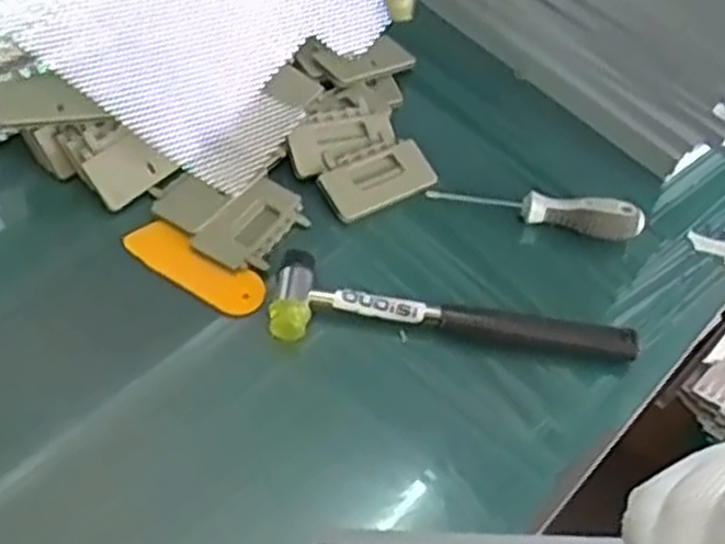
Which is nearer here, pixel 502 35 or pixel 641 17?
pixel 641 17

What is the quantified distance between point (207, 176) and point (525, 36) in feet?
1.01

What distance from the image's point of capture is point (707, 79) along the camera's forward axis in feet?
2.00

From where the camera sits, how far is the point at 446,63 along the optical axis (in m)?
0.81

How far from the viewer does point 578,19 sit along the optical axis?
2.199 ft

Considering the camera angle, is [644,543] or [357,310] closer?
[644,543]

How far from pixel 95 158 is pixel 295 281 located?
0.17 meters

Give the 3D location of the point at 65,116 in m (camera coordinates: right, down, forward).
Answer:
(-0.209, -0.109, 0.594)

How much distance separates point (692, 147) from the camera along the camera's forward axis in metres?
0.65

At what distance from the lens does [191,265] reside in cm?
58.2

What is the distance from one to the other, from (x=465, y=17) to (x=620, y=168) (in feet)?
0.63

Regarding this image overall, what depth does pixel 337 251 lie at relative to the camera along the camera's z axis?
3.389 feet

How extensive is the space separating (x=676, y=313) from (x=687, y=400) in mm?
193

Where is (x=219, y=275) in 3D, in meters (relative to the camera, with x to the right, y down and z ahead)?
(-0.097, 0.003, 0.580)

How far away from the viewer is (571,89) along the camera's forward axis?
2.330 feet

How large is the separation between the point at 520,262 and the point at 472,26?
232 mm

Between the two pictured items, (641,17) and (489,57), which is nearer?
(641,17)

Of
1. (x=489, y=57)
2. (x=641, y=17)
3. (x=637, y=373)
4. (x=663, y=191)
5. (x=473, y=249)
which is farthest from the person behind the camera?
(x=637, y=373)

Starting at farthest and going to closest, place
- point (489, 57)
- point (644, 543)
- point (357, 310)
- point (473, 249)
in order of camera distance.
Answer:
1. point (473, 249)
2. point (489, 57)
3. point (357, 310)
4. point (644, 543)

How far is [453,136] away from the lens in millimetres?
851

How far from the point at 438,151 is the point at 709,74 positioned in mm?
316

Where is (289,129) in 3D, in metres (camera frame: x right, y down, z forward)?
(-0.054, -0.105, 0.629)

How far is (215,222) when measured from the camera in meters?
0.59
